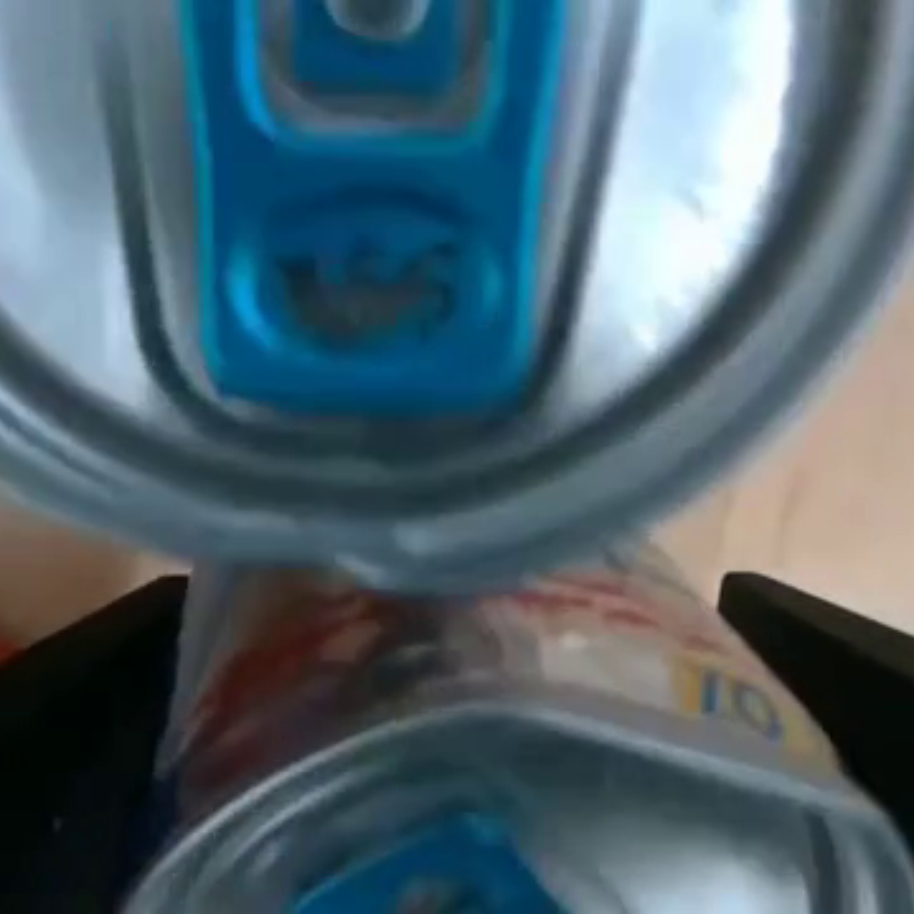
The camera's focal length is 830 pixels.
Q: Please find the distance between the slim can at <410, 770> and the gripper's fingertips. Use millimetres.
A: 62 millimetres
